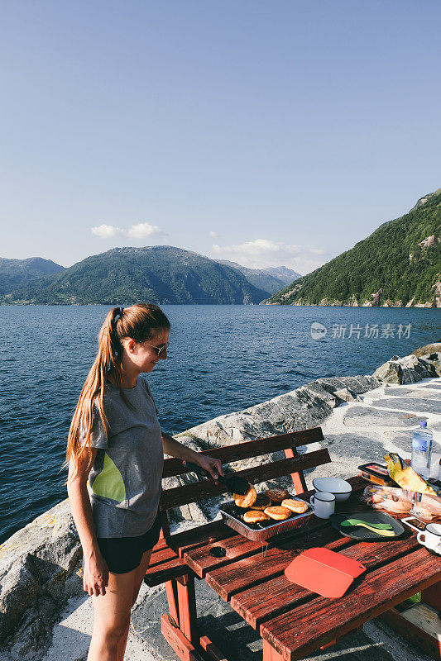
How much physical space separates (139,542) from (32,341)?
50.5 m

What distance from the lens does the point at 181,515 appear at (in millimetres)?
4992

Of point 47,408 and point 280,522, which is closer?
point 280,522

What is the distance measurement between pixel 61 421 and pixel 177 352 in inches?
893

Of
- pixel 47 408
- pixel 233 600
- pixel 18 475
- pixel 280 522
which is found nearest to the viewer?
pixel 233 600

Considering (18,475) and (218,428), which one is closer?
(218,428)

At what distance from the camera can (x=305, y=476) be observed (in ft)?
19.7

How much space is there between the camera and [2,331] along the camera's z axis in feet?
201

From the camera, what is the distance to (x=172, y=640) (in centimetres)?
298

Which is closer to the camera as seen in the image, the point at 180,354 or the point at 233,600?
the point at 233,600

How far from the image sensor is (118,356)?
2133 mm

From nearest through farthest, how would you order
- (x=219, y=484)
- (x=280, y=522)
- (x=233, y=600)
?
(x=233, y=600), (x=280, y=522), (x=219, y=484)

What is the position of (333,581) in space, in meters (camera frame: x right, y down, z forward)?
(0.63, 1.40, 2.14)

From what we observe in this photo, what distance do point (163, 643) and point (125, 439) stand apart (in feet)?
7.14

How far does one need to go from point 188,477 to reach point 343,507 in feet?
9.85

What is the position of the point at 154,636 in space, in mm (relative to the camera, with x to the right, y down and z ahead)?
(-538, 2490, 3129)

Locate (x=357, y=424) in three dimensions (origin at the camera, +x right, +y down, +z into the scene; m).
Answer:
(2.89, 1.98, 8.10)

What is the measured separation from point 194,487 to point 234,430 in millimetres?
3848

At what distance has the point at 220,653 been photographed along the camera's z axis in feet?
8.95

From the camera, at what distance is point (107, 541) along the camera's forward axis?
1977 millimetres

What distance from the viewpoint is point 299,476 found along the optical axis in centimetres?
384

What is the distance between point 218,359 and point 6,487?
24022 mm

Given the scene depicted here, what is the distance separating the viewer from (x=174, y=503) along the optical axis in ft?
9.70
